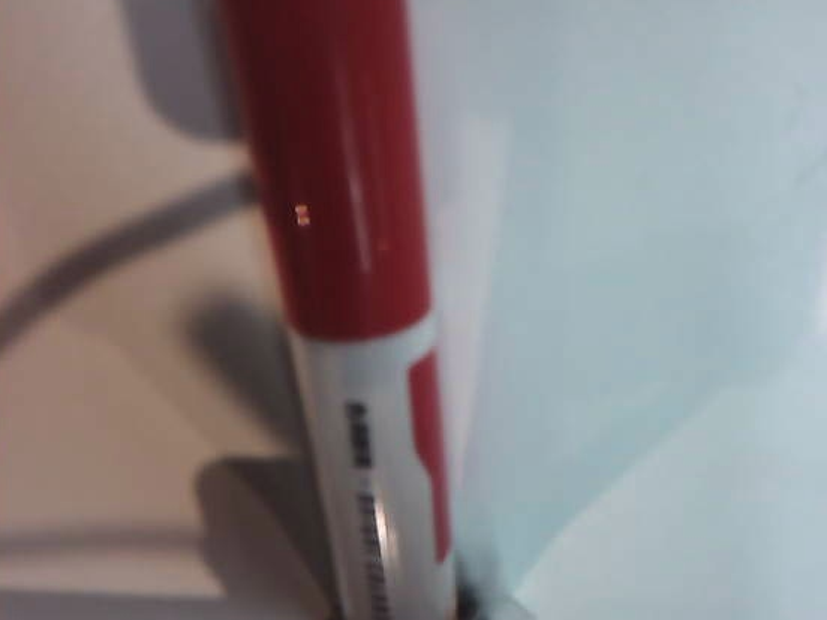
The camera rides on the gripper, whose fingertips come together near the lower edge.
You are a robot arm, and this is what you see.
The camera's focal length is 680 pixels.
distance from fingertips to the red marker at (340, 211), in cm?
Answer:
5.8 centimeters.
